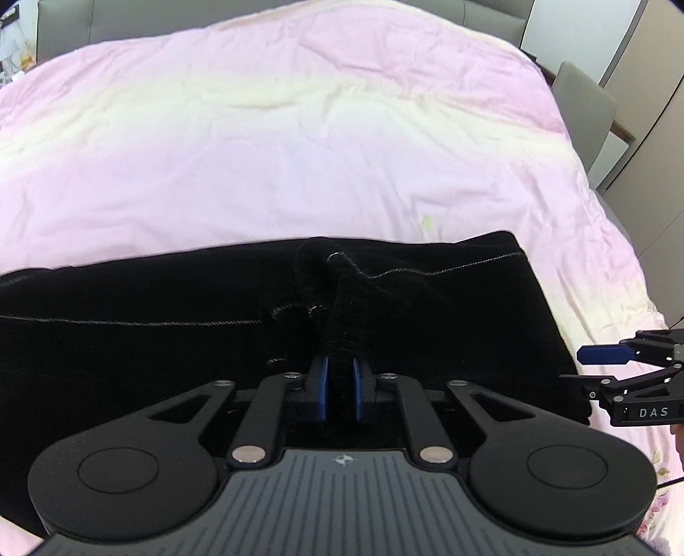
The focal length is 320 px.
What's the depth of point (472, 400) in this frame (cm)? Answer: It's about 8.4 cm away.
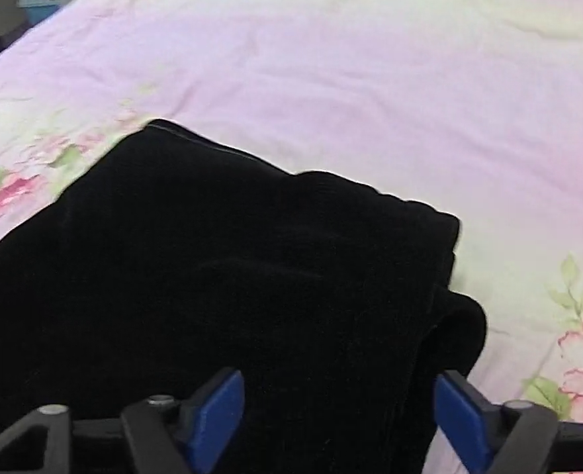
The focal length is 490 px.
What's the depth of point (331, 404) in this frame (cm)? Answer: It's about 21.4 cm away.
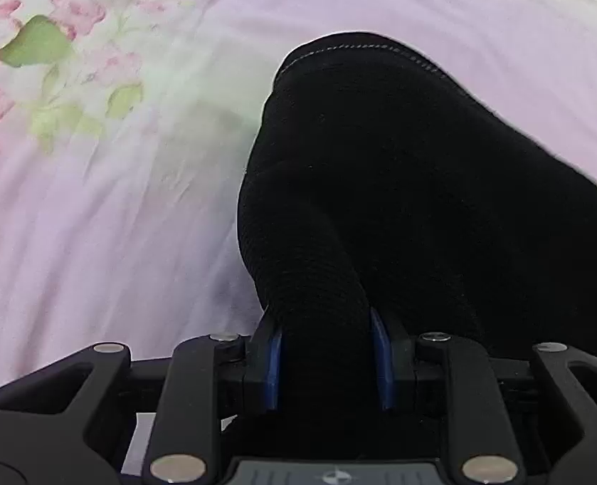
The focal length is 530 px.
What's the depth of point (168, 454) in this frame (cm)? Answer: It's about 6.7 cm away.
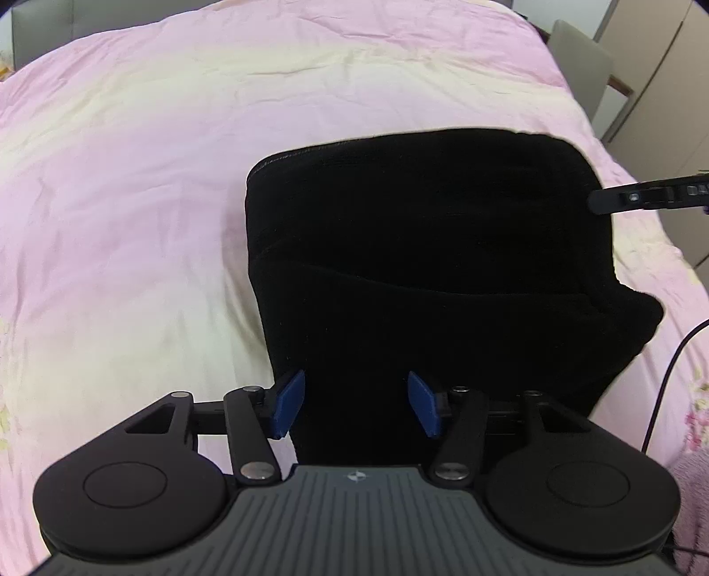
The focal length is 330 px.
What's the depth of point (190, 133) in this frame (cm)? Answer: It's about 32.3 cm away.
